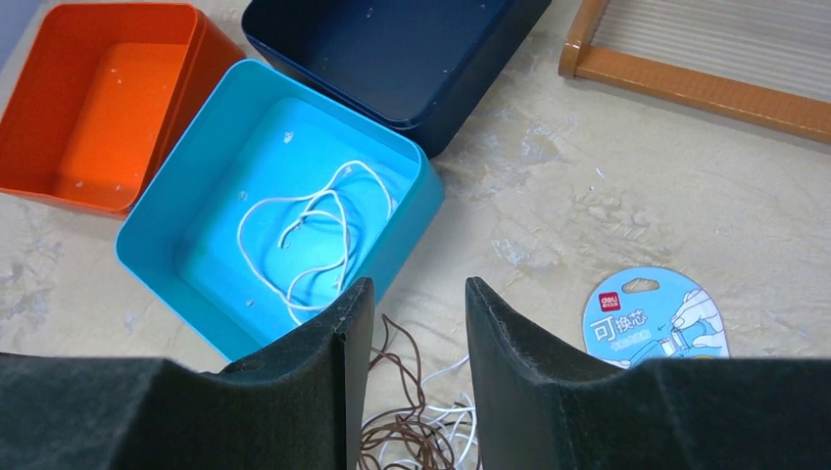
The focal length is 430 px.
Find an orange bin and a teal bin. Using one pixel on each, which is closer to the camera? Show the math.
Orange bin: pixel (125, 68), depth ~ 43.2 cm
Teal bin: pixel (272, 136), depth ~ 36.7 cm
Depths: 36.7 < 43.2
Closer: teal bin
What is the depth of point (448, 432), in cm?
28.2
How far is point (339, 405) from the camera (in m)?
0.085
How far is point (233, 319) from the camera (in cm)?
33.8
